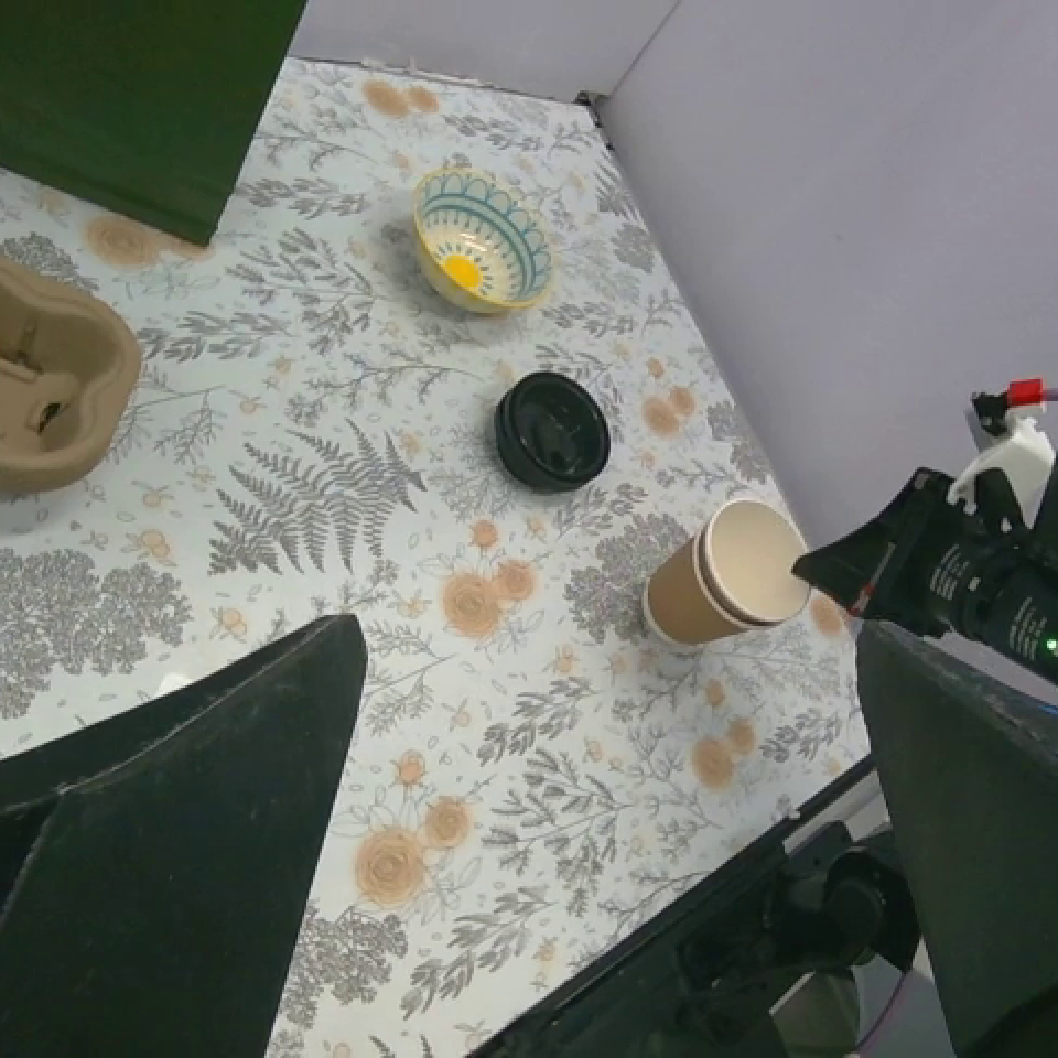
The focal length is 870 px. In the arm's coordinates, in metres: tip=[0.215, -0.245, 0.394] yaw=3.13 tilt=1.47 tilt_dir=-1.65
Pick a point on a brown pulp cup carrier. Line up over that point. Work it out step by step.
Brown pulp cup carrier: pixel (31, 362)
Spot straight below the gripper: (130, 916)
Offset right in the image ≈ -0.128 m
Offset up in the image ≈ 0.248 m
Image right, in the arm's axes = (cos(yaw), sin(yaw)) = (cos(3.13), sin(3.13)) = (-1.000, 0.012)
Image up, in the arm's axes = (-sin(yaw), cos(yaw)) = (-0.012, -1.000)
Move = offset right × image right + offset up × image up = -0.128 × (-1.000, 0.012) + 0.248 × (-0.012, -1.000) = (0.125, -0.250) m
Goal = tip + move = (0.215, -0.245) + (0.125, -0.250) = (0.340, -0.495) m
Length of the move = √(0.125² + (-0.250)²) = 0.280 m
Already lined up (within 0.02 m)? 0.280 ≥ 0.02, so no
